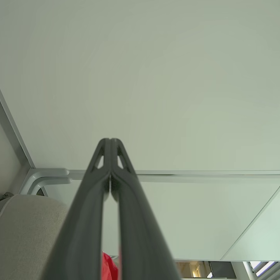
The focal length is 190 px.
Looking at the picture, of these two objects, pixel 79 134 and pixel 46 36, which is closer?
pixel 46 36

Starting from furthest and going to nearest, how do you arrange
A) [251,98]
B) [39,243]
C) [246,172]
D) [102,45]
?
[246,172] → [251,98] → [102,45] → [39,243]

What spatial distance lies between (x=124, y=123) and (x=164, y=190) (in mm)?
407

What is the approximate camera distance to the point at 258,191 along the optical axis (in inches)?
37.42

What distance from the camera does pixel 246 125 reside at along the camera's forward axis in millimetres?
753

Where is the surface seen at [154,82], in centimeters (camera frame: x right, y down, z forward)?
(4.4, -19.1, 64.8)

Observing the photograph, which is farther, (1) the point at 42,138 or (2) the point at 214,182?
(2) the point at 214,182

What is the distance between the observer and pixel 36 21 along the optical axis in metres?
0.504

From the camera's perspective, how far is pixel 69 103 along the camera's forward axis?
65.8cm

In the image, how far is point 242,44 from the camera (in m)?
0.594

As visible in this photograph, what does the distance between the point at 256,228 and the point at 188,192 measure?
0.505 meters

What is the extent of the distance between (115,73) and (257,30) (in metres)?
0.411

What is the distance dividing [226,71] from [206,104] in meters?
0.117

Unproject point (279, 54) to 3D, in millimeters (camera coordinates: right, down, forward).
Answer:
(405, -250, 616)

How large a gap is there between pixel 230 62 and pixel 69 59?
1.611 feet

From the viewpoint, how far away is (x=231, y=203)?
0.991 metres

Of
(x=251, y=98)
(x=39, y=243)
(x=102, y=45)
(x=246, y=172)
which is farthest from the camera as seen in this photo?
(x=246, y=172)

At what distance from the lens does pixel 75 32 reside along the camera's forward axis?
0.537 m

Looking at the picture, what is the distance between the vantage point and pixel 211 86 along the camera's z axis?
2.180 feet

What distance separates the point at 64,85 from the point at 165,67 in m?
0.338

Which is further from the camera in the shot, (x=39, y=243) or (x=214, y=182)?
(x=214, y=182)

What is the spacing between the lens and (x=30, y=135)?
71.6cm

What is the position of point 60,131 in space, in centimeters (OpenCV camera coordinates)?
(-31.6, -3.5, 72.0)
